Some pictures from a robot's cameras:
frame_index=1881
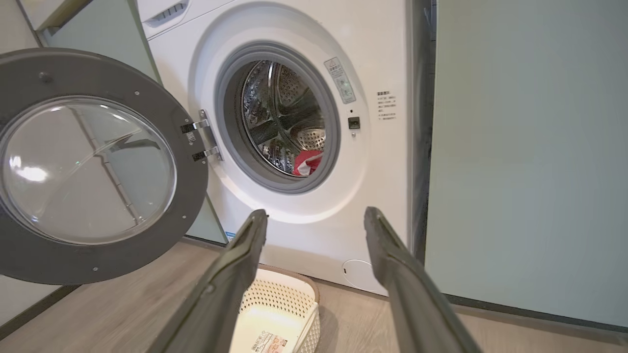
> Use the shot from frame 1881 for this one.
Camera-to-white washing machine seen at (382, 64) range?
That's 14.6 inches.
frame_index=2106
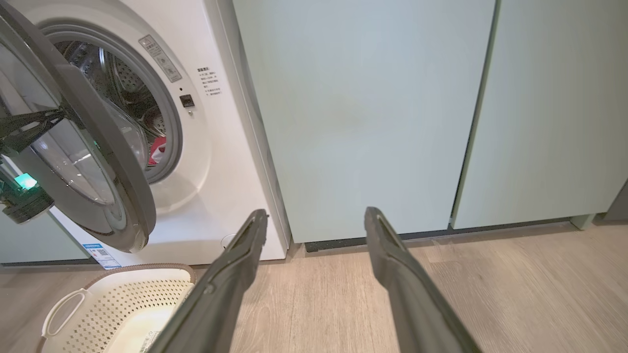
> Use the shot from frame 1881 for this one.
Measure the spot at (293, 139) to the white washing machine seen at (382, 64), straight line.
My estimate is 23.4 inches.
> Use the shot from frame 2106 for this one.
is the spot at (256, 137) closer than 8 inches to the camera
nope
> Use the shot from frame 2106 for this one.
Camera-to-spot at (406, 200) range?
It's about 22.5 inches away.
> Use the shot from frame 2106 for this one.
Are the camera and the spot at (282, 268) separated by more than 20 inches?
yep
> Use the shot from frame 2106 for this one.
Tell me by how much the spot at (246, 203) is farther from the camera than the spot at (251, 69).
Approximately 6.2 inches.
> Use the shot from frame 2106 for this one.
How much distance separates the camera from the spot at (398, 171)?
20.7 inches from the camera.
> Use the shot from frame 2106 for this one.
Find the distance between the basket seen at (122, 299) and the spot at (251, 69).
Best guess: 25.6 inches.
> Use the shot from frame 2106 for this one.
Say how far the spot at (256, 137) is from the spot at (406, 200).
About 14.8 inches.
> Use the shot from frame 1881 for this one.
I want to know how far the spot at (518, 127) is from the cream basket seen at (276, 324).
About 26.4 inches.
